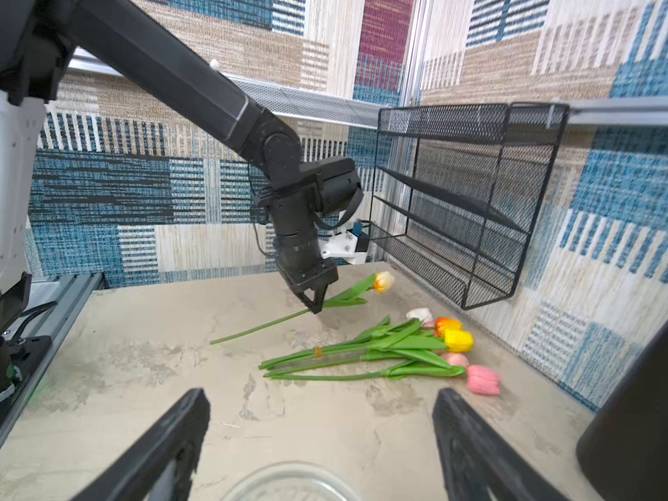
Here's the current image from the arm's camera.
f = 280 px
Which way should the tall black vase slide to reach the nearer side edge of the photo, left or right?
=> right
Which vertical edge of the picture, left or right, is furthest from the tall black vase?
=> left
